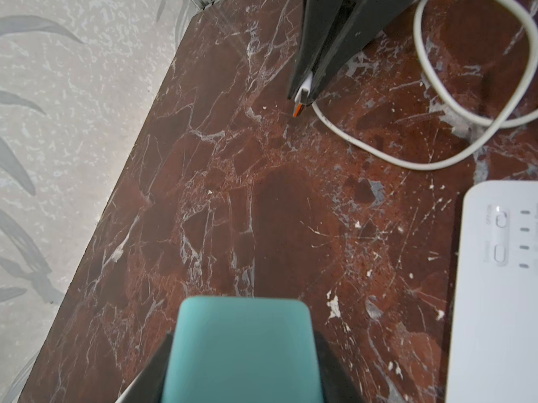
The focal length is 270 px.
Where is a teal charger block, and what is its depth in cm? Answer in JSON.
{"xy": [242, 382], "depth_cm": 6.8}
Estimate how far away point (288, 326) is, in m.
0.076
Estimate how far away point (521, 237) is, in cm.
12.6
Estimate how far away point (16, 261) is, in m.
0.395
